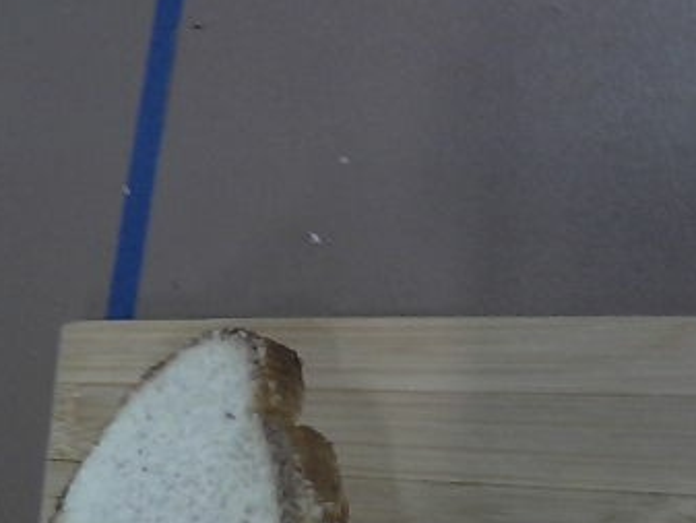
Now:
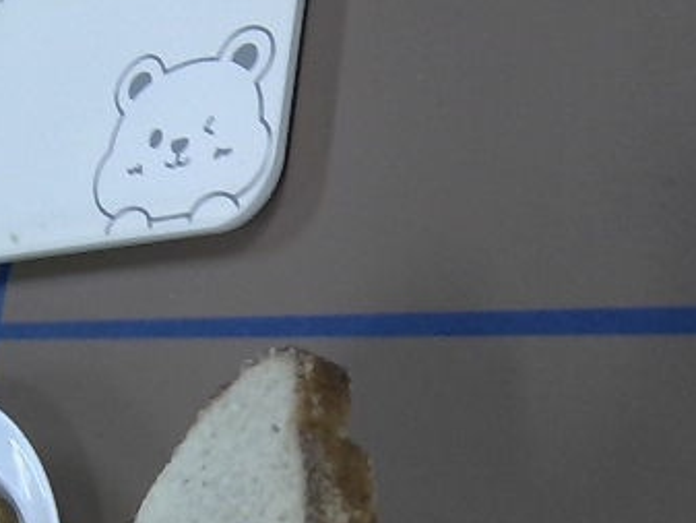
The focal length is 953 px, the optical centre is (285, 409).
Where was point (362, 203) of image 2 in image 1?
out of view
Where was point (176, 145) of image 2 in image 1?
out of view
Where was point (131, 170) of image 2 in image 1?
out of view
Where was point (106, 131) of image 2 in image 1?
out of view
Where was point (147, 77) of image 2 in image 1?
out of view
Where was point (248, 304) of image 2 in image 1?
out of view
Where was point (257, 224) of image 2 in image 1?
out of view
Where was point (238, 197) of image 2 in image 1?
out of view
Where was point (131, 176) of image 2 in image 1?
out of view
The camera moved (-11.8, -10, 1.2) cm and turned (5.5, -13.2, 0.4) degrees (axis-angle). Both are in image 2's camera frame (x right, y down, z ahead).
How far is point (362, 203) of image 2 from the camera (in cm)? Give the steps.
In image 1: out of view, so can't triangulate
Depth by eye ≈ 42.4 cm
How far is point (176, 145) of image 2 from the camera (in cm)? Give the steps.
In image 1: out of view, so can't triangulate
Depth by eye ≈ 49.5 cm
